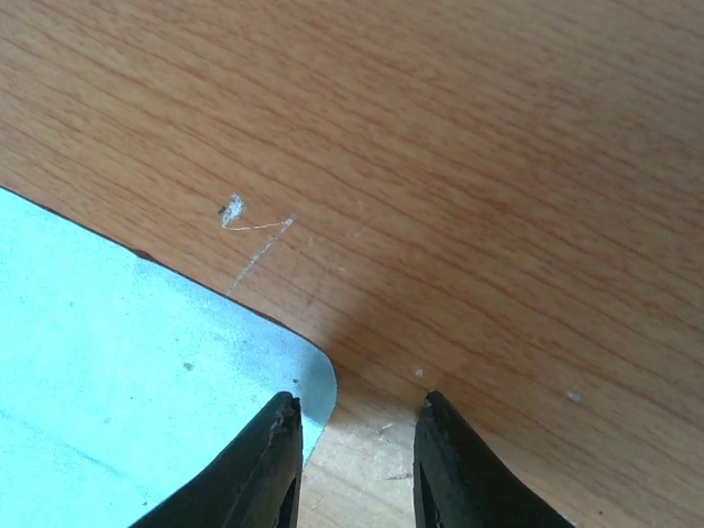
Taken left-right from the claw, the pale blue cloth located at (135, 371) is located 58 millimetres left.
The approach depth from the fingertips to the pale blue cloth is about 15 millimetres.
